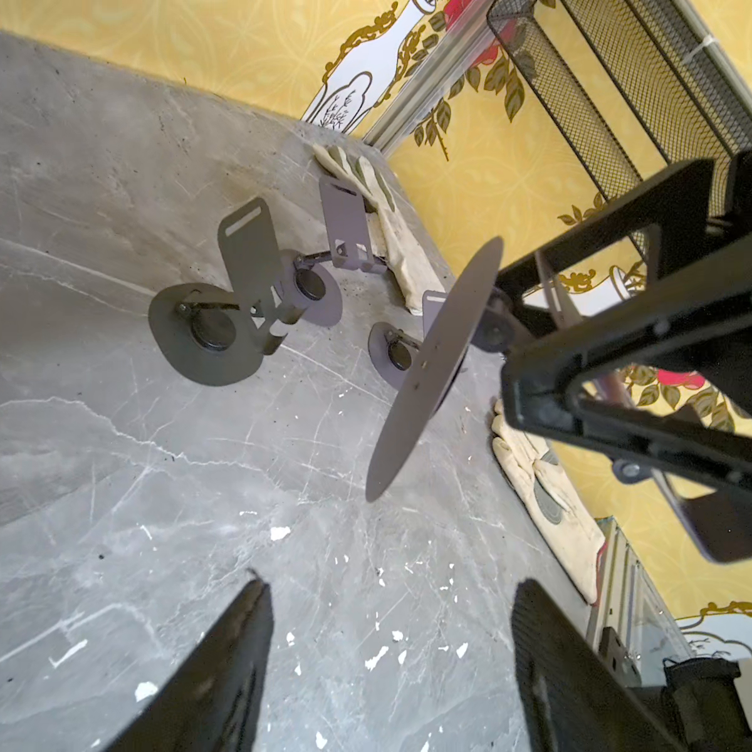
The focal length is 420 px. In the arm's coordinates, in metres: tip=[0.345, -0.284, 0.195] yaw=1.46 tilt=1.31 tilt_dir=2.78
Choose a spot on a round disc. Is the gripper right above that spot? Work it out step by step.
Round disc: at (217, 369)
Where the gripper would land: (120, 690)
Error right in the image ~ -0.005 m, after correcting for the viewing angle (in raw pixels, the point is right of the landing spot)
Error up in the image ~ 0.179 m
Image right, in the arm's axes = (cos(yaw), sin(yaw)) = (cos(1.46), sin(1.46)) = (0.111, 0.994)
Image up, in the arm's axes = (-sin(yaw), cos(yaw)) = (-0.994, 0.111)
Move = error right * image right + error up * image up = -0.005 * (0.111, 0.994) + 0.179 * (-0.994, 0.111) = (-0.178, 0.015) m
Goal = tip + move = (0.345, -0.284) + (-0.178, 0.015) = (0.167, -0.269) m
Distance to move = sqrt((-0.178)**2 + 0.015**2) = 0.179 m
Lined up (within 0.02 m)? 0.179 >= 0.02, so no
